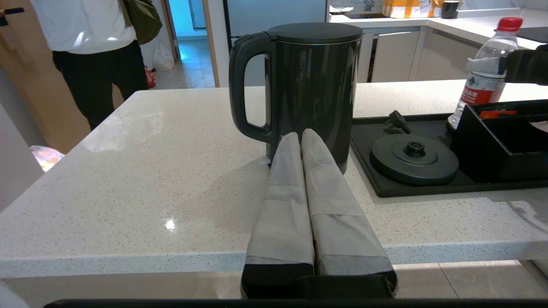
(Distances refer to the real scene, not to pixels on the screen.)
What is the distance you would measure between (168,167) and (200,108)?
26.2 cm

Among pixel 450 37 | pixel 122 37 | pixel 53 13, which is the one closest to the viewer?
pixel 53 13

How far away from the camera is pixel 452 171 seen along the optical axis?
1.480ft

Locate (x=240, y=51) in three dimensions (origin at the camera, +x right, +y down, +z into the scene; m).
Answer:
(-0.044, -0.136, 0.353)

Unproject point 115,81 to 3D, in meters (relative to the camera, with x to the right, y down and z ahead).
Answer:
(-0.908, -0.440, 1.569)

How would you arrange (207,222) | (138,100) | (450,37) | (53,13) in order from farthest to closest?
(450,37)
(53,13)
(138,100)
(207,222)

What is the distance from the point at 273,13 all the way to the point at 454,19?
47.88 inches

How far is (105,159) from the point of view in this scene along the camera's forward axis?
548mm

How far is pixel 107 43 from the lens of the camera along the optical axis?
1383mm

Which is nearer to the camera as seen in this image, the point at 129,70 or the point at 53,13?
the point at 53,13

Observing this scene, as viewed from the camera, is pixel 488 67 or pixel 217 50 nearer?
pixel 488 67

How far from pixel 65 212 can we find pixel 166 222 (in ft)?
0.567

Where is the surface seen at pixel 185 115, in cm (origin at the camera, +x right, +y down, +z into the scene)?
(-22.7, -11.0, 70.2)

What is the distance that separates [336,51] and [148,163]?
39.4 cm

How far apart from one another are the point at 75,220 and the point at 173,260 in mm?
179

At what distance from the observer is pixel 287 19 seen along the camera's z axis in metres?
1.903

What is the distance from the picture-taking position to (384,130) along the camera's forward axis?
0.596 meters

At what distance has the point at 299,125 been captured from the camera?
1.319ft

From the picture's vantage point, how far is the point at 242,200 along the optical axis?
0.436 metres

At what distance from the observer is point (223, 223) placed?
40.0cm

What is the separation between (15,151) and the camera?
5.211 ft

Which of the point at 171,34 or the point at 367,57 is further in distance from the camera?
the point at 171,34

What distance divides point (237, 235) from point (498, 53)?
539 millimetres
